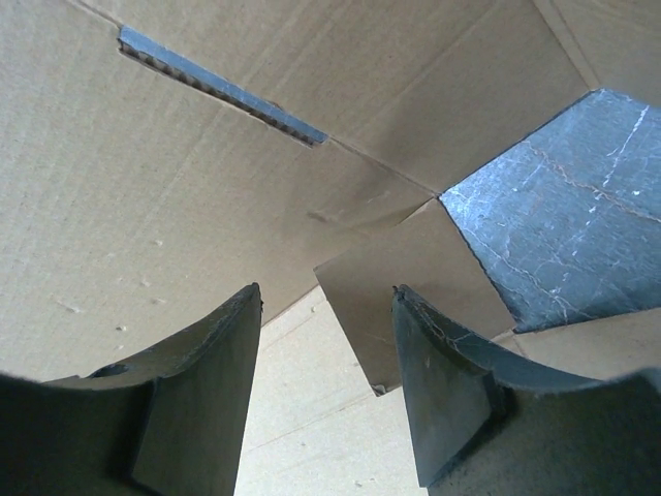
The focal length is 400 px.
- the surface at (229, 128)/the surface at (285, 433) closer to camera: The surface at (229, 128)
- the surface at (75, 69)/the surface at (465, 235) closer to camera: The surface at (75, 69)
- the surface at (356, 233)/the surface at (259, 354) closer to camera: The surface at (356, 233)
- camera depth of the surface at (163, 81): 9.7 cm
